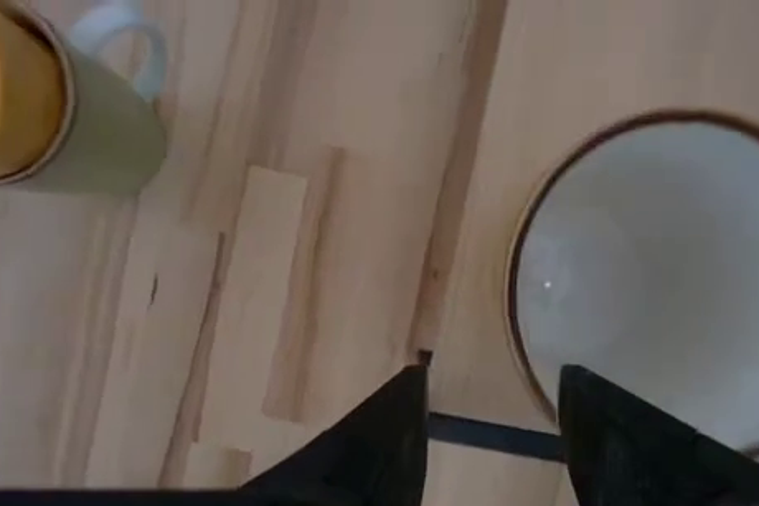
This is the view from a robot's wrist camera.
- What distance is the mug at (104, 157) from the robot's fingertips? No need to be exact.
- 30 cm
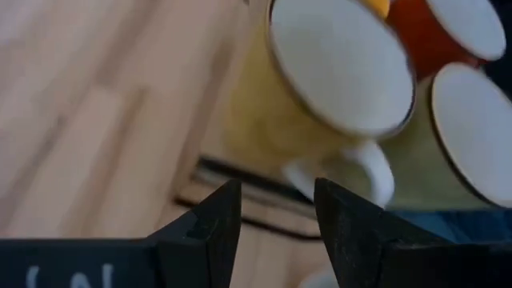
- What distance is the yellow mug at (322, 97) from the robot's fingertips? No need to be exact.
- 5 cm
